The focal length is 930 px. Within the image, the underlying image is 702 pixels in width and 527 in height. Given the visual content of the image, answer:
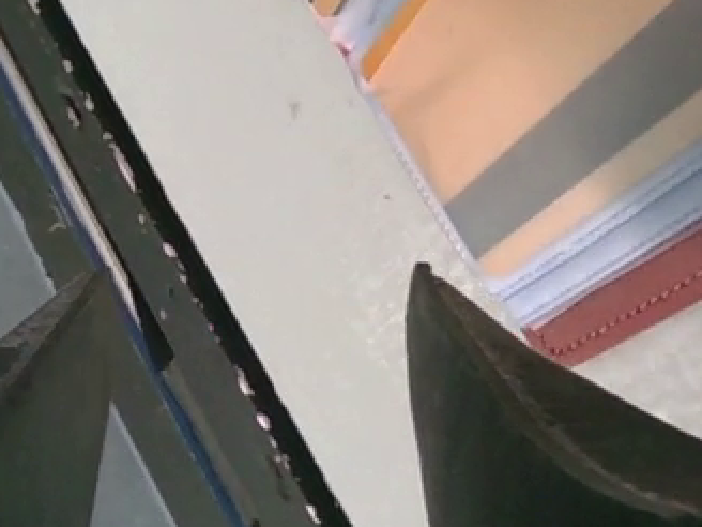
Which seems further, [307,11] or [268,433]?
[268,433]

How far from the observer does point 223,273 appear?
0.300 m

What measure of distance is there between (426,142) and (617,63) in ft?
0.158

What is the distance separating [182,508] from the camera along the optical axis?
0.389 metres

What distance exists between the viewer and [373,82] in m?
0.194

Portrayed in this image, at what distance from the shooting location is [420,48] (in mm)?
181

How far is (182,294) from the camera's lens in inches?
12.83

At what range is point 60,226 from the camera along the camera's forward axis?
0.380 meters

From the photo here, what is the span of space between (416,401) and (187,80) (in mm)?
165

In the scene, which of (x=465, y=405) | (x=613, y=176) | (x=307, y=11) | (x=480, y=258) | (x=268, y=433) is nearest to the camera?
(x=465, y=405)

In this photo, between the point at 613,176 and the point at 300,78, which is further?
the point at 300,78

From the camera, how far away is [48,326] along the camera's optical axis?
0.365 ft

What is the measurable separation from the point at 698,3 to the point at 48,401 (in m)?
0.106

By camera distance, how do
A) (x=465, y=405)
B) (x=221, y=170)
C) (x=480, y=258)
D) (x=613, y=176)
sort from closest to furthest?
(x=465, y=405) → (x=613, y=176) → (x=480, y=258) → (x=221, y=170)

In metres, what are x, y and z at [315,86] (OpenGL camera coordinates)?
(-0.009, 0.044, -0.228)

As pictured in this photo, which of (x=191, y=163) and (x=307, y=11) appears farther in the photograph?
(x=191, y=163)

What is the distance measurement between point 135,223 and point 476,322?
0.237 metres

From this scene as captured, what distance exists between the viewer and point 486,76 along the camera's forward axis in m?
0.170

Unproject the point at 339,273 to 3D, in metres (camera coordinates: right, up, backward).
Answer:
(-0.004, -0.002, -0.250)

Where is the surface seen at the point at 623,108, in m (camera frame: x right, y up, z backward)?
(0.044, 0.025, -0.152)

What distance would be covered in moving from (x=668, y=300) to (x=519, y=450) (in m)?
0.092

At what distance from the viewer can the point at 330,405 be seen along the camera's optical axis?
27.9 centimetres

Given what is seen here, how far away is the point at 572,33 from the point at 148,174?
0.651ft
